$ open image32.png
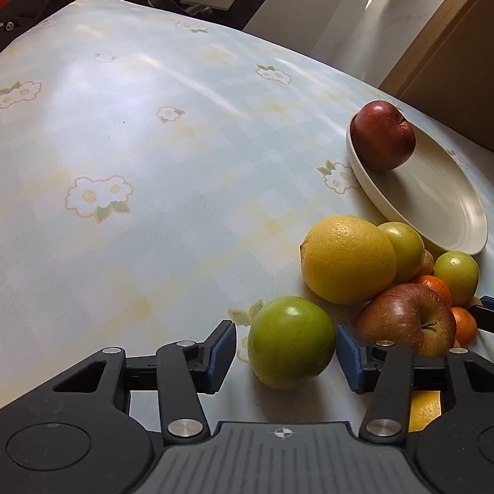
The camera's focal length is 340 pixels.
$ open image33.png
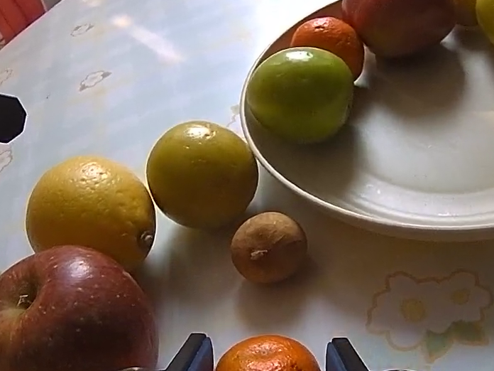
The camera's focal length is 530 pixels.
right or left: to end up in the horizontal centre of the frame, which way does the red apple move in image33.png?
Right.

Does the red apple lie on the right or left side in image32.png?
Right.

